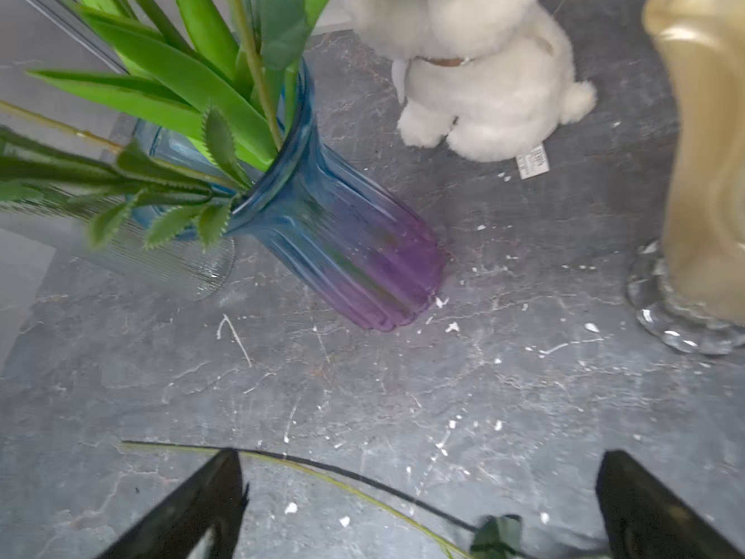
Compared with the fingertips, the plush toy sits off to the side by 0.3 inches to the right.
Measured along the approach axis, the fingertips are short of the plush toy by 7.2 inches.
